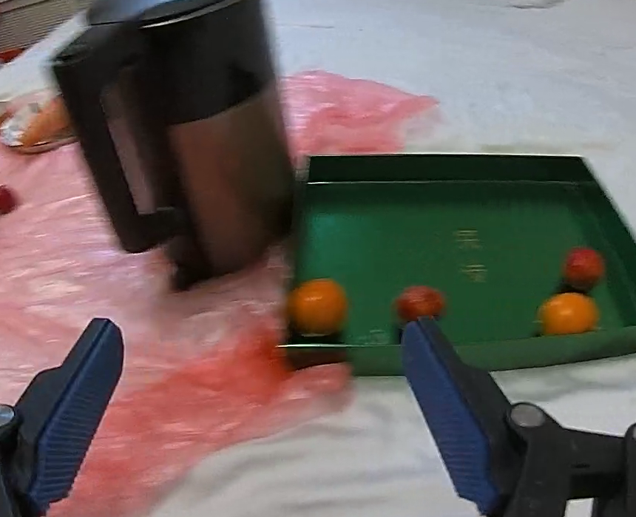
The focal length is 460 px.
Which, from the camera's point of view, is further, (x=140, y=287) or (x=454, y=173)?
(x=454, y=173)

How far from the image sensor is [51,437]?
2.82 inches

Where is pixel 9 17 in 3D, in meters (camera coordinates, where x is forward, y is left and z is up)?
(1.720, 1.590, 1.227)

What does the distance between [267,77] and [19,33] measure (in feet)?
7.75

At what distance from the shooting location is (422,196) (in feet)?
1.40

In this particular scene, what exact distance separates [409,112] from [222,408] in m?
0.39

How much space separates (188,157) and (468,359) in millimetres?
228

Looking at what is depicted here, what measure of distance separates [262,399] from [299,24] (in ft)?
2.73

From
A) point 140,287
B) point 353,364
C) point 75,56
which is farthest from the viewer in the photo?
point 140,287

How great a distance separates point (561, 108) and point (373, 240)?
38.1 cm

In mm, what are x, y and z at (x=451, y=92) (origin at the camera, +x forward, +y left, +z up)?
(592, -193, 227)

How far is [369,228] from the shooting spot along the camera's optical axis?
0.40 m

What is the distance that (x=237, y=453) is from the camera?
23.0cm

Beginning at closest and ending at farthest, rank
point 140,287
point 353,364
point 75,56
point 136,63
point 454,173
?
point 75,56, point 136,63, point 353,364, point 140,287, point 454,173

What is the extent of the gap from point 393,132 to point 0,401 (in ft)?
1.45

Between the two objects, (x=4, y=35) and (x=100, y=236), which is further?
(x=4, y=35)

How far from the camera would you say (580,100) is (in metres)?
0.56

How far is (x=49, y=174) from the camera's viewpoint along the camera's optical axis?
471 mm

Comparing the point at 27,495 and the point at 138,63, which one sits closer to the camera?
the point at 27,495

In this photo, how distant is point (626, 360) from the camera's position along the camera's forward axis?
0.895ft

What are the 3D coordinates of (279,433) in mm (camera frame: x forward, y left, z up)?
(244, 20, -99)

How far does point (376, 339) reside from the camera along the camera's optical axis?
31.3 cm

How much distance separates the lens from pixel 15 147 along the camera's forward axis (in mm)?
521
